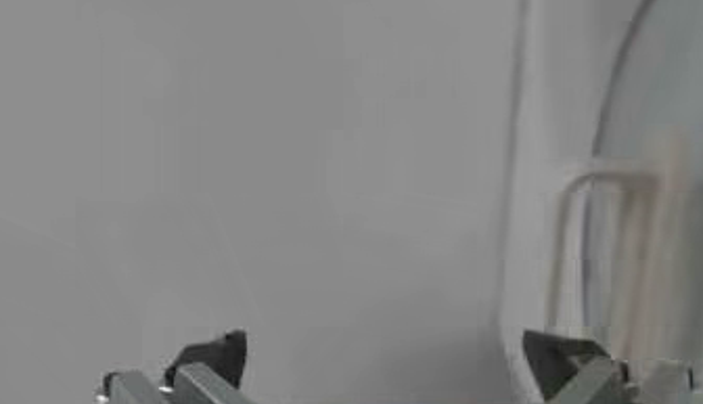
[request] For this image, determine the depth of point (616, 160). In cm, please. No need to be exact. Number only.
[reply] 39
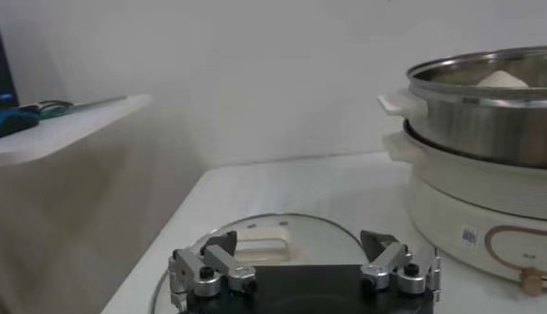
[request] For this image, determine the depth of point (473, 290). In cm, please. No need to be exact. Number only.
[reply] 33
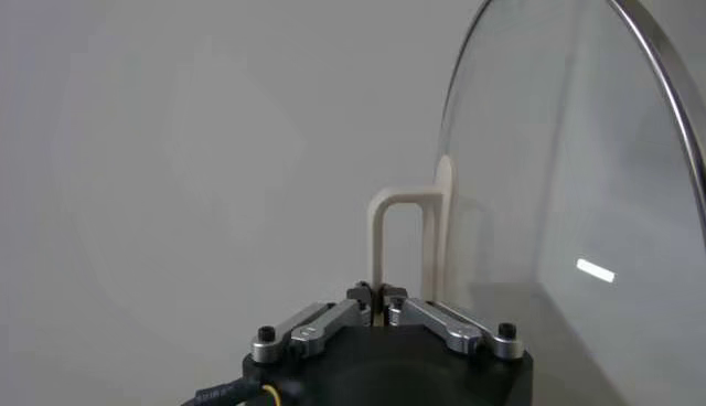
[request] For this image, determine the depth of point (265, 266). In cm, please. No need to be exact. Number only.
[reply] 64
